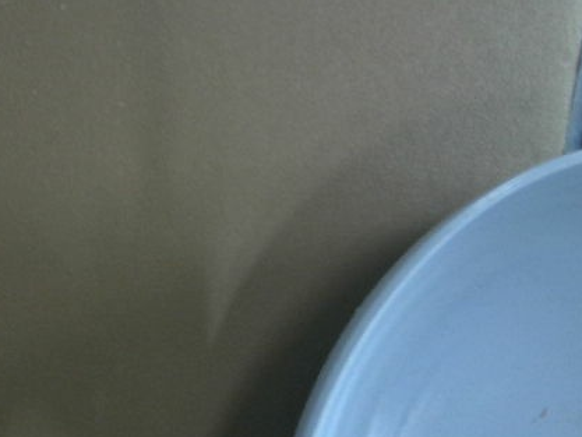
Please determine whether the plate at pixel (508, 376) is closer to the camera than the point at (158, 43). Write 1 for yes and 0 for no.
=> 0
